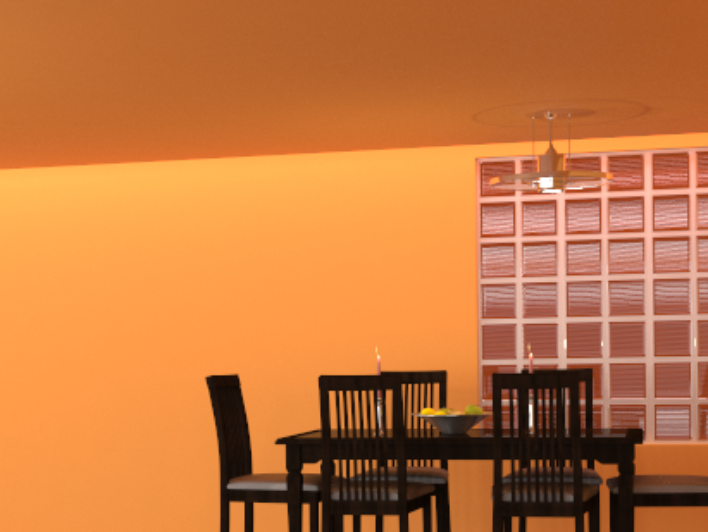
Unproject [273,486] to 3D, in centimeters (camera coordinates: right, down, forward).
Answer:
(-30, 81, 556)

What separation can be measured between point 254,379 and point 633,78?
8.54ft

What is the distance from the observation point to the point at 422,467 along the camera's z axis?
6050 mm

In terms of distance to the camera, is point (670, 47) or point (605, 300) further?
point (605, 300)

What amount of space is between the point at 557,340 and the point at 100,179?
86.8 inches

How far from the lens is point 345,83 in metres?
4.85

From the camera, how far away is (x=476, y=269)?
22.0ft

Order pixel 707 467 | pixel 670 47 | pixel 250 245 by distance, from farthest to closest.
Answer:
pixel 250 245 → pixel 707 467 → pixel 670 47

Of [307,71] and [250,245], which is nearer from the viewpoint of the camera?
[307,71]

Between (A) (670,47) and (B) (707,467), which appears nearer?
(A) (670,47)

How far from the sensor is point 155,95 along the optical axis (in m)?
4.96

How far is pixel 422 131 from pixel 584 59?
141 cm

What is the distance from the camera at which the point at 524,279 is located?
6698 millimetres

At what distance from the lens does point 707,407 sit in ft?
21.4

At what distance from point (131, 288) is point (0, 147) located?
1.20 meters

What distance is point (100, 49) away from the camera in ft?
13.8

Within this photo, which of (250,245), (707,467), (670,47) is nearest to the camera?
(670,47)

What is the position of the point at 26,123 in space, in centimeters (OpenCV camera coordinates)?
(-117, -51, 545)

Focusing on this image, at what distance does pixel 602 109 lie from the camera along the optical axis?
18.1 ft

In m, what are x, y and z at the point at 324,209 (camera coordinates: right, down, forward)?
(-0.13, -0.25, 6.86)

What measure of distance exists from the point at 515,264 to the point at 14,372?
238cm

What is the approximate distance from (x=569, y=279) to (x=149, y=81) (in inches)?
101

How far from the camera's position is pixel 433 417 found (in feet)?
18.1
